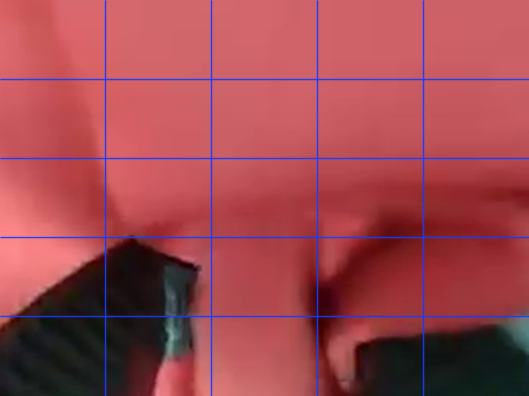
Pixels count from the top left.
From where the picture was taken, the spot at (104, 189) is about 0.124 m away.
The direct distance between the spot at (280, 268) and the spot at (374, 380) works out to 0.021 m.
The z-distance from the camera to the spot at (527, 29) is 0.097 m.
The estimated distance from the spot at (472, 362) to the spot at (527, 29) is 0.037 m.
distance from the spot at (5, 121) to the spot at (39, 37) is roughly 0.013 m
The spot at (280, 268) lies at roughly 0.117 m from the camera.
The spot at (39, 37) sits 0.112 m from the camera.
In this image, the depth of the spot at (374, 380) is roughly 0.103 m.
